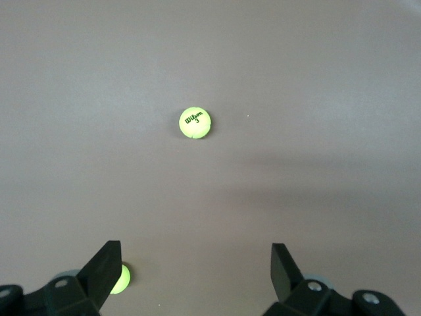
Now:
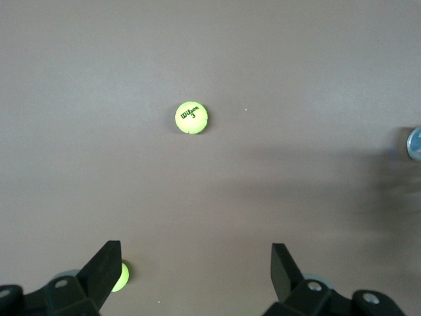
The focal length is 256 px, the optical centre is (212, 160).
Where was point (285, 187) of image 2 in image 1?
[285, 192]
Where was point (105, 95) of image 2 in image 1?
[111, 99]
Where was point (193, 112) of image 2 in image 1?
[196, 118]
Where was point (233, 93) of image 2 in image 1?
[235, 99]
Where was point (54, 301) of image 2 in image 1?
on the gripper
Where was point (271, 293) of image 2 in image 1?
[271, 295]
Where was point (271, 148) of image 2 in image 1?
[272, 153]
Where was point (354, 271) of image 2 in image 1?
[353, 276]
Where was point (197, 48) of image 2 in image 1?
[202, 55]
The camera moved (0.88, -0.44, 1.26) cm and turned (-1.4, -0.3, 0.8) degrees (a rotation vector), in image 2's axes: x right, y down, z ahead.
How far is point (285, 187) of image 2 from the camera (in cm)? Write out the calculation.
In image 1: (285, 192)
Lens distortion: small
Corrected for the turn = (285, 192) rotated by (1.4, 0.3, -0.8) degrees = (287, 185)
Parallax in x = 287 - 285 = 2 px, too small to triangulate
Estimated depth: about 60.9 cm
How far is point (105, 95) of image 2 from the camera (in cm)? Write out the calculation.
In image 1: (111, 99)
Lens distortion: small
Corrected for the turn = (111, 99) rotated by (1.4, 0.3, -0.8) degrees = (111, 94)
Parallax in x = 111 - 105 = 6 px, too small to triangulate
Estimated depth: about 57.5 cm
